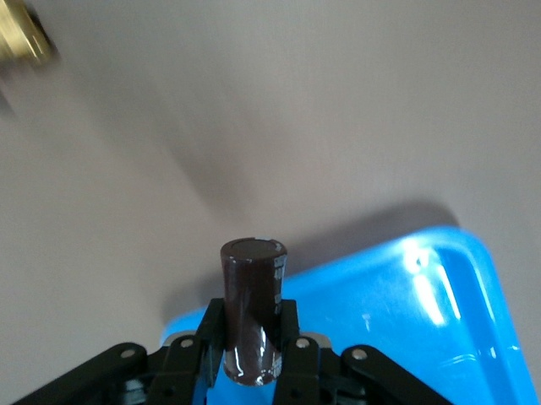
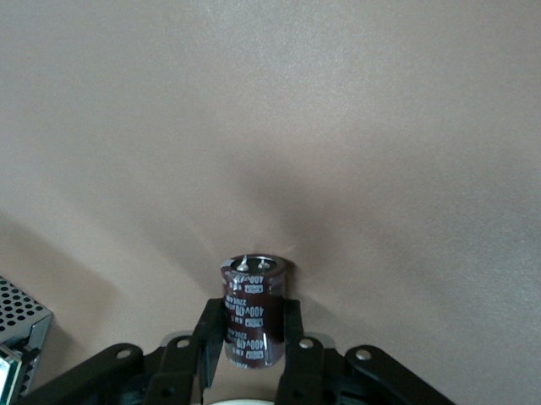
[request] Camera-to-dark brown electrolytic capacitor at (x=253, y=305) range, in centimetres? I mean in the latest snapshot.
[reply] 14.3 centimetres
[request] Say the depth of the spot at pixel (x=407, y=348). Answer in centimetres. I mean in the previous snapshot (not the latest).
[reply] 28.0 centimetres
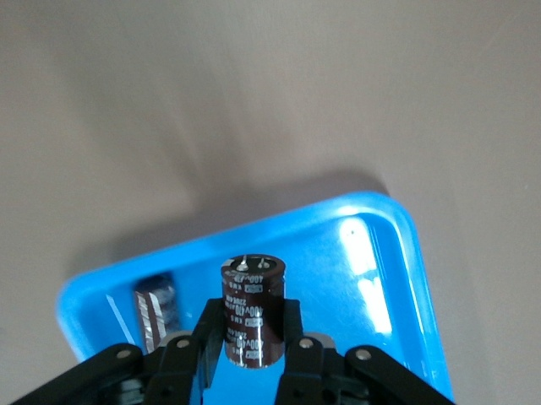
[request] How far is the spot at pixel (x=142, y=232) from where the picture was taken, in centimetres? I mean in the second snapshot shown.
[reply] 18.2 centimetres
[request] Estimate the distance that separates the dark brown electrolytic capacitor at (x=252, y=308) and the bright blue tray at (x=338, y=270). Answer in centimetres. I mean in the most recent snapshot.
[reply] 12.4 centimetres
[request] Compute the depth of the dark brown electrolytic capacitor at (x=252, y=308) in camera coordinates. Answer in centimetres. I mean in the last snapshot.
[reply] 14.4 centimetres
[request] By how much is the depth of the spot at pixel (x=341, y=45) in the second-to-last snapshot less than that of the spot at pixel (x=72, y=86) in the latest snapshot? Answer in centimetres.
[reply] 8.7 centimetres
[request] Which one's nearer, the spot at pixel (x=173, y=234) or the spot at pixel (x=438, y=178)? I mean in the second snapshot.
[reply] the spot at pixel (x=438, y=178)
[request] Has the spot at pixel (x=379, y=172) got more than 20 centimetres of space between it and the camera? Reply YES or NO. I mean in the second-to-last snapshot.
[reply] NO
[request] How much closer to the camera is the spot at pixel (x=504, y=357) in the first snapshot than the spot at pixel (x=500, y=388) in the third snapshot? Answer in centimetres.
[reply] 3.8 centimetres
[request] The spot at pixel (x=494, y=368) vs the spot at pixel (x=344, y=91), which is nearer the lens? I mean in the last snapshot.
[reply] the spot at pixel (x=344, y=91)
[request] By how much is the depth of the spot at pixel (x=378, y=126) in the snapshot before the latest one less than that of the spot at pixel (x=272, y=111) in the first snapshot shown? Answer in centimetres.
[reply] 9.7 centimetres
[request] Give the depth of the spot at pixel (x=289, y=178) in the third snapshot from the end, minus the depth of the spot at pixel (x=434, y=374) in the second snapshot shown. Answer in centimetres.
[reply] 9.3 centimetres
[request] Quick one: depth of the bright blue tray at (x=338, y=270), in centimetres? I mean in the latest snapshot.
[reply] 25.2 centimetres
